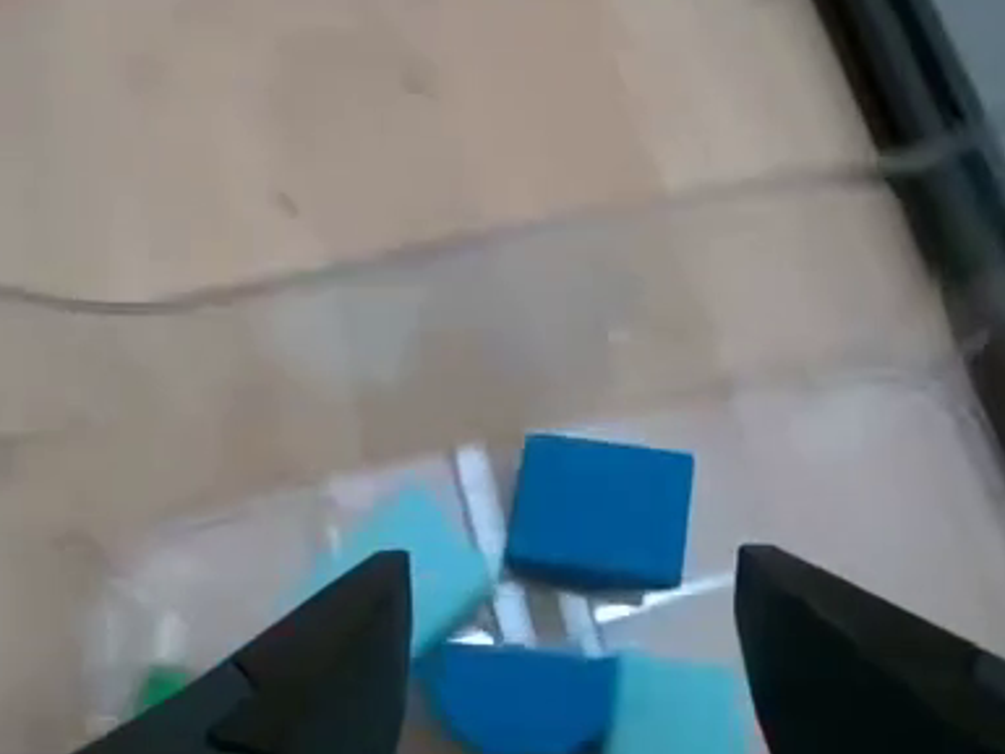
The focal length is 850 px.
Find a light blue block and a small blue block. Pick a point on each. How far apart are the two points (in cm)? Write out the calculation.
Light blue block: pixel (405, 525), depth ~ 18.5 cm
Small blue block: pixel (601, 504), depth ~ 18.4 cm
Offset across the image ~ 4.3 cm
Depth offset = 18.5 - 18.4 = 0.1 cm
Straight-line distance = sqrt(offset across the image**2 + depth offset**2) = sqrt(4.3**2 + 0.1**2) = 4.3 cm
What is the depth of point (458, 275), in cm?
22.7
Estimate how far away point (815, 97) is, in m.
0.245
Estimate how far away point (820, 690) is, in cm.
8.2
